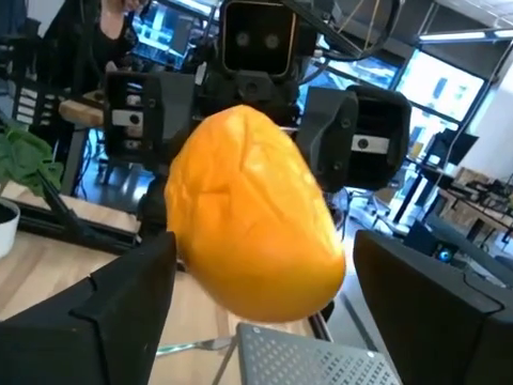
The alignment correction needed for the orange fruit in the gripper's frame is 8 mm to the left and 16 mm up.
